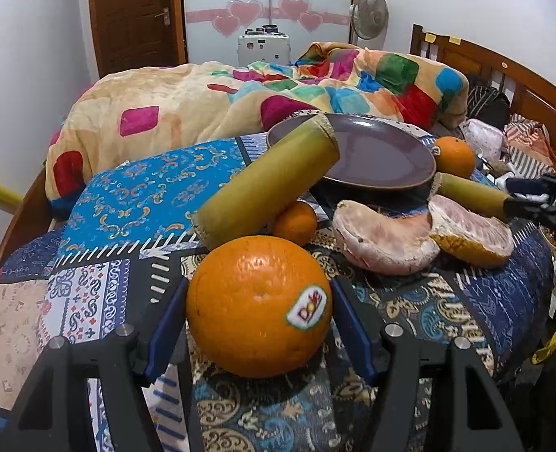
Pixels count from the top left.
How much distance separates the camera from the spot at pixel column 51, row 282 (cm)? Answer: 14.0 centimetres
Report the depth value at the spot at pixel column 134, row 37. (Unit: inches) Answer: 64.1 inches
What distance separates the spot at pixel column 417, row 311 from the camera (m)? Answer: 0.134 metres
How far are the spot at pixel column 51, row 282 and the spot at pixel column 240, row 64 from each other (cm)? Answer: 176.3 centimetres
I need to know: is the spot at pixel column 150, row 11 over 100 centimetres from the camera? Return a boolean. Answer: true
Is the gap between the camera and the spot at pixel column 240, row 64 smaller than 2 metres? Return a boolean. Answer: true
